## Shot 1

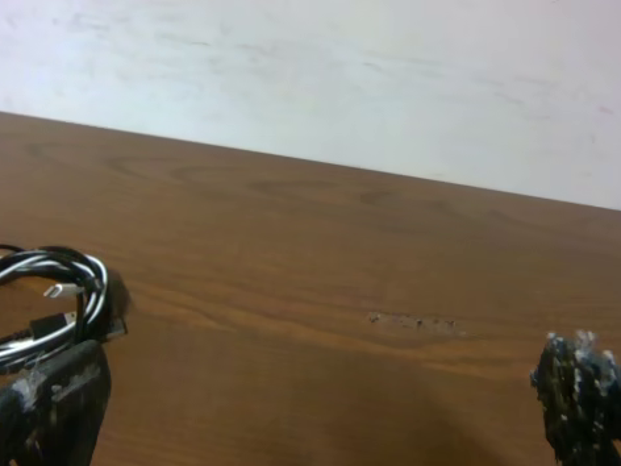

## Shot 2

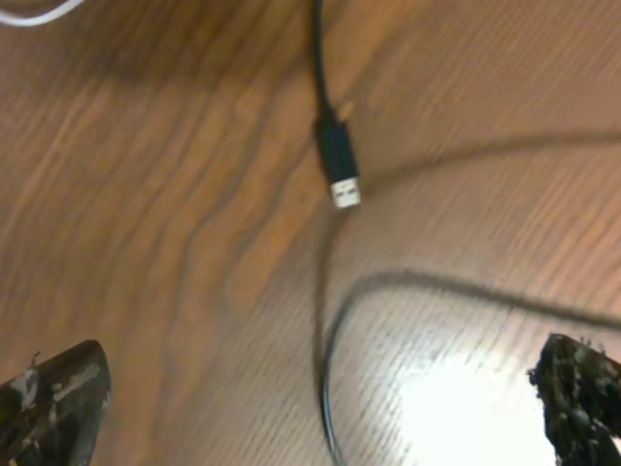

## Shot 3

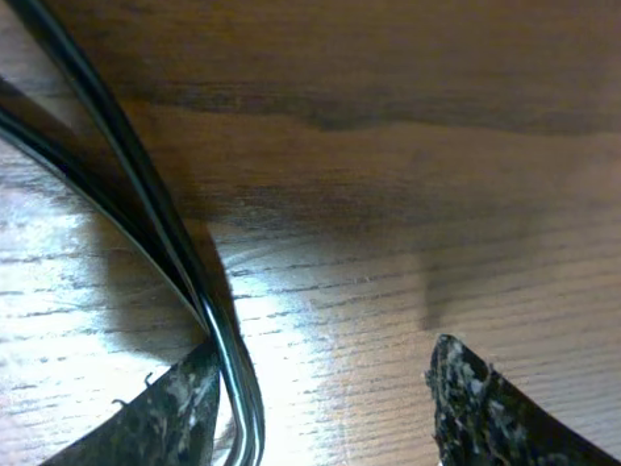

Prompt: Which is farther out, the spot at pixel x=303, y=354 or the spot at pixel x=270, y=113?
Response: the spot at pixel x=303, y=354

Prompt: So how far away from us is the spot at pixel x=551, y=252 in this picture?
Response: approx. 10.3 centimeters

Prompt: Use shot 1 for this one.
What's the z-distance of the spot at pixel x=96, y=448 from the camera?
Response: approx. 24.1 centimeters

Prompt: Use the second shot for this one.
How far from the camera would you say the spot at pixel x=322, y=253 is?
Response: approx. 21.9 centimeters

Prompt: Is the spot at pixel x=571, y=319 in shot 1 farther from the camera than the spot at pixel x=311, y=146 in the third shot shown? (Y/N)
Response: Y

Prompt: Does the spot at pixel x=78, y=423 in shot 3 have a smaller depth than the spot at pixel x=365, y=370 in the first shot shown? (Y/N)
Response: Y

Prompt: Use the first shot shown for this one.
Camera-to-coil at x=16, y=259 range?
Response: approx. 34.0 centimeters

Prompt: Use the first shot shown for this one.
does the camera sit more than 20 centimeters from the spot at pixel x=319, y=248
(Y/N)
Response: Y

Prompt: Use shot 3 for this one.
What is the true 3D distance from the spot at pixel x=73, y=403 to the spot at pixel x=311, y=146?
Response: approx. 7.6 centimeters

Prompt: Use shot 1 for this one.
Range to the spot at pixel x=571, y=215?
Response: approx. 55.3 centimeters

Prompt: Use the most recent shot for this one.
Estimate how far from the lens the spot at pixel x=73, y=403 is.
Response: approx. 9.3 centimeters

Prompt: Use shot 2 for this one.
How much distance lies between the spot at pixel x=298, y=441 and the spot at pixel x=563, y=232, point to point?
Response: approx. 18.1 centimeters

